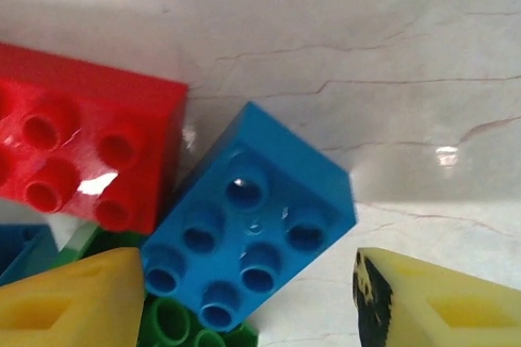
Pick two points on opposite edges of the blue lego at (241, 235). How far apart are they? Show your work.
True span ≈ 4.8 cm
Edges: (185, 304), (313, 148)
Span in the image = sqrt((313 - 185)^2 + (304 - 148)^2) = 202 px
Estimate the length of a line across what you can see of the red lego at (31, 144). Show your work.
True span ≈ 3.4 cm
Edges: (19, 200), (52, 55)
Span in the image = sqrt((52 - 19)^2 + (200 - 55)^2) = 149 px
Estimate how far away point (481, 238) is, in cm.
10.6
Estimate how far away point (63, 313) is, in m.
0.064
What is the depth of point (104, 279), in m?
0.074
